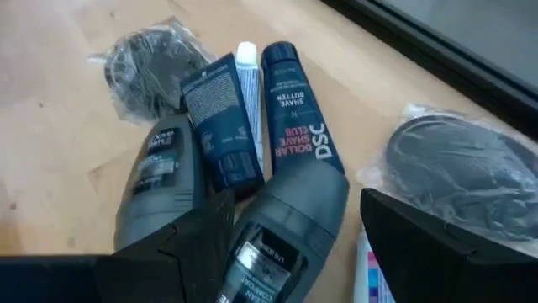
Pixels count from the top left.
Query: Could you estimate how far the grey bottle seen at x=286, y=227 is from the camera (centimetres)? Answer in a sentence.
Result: In this image, the depth of the grey bottle seen at x=286, y=227 is roughly 11.9 centimetres.
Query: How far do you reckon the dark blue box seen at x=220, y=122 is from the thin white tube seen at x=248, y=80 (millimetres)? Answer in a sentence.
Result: Measured point to point, the dark blue box seen at x=220, y=122 and the thin white tube seen at x=248, y=80 are 48 millimetres apart.
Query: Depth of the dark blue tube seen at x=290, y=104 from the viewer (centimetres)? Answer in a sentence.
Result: Along the camera's viewing axis, the dark blue tube seen at x=290, y=104 is 18.3 centimetres out.
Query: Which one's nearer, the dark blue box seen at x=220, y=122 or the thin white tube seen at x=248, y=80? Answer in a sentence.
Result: From the camera's viewpoint, the closer of the dark blue box seen at x=220, y=122 and the thin white tube seen at x=248, y=80 is the dark blue box.
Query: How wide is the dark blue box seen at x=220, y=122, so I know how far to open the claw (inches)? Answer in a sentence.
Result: The real-world width of the dark blue box seen at x=220, y=122 is close to 1.3 inches.
